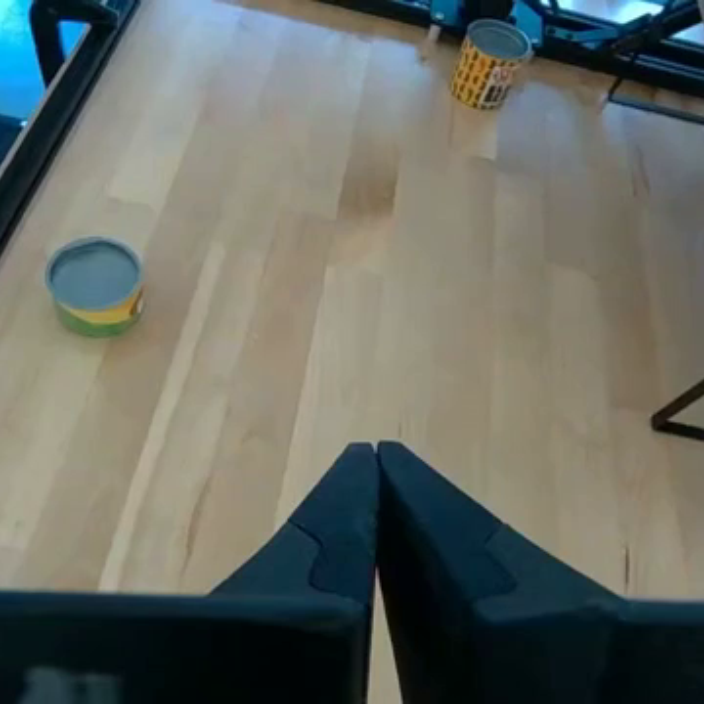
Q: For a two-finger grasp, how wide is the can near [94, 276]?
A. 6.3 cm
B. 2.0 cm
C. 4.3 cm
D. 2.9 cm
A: A. 6.3 cm
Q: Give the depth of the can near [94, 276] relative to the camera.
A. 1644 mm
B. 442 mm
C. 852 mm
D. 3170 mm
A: B. 442 mm
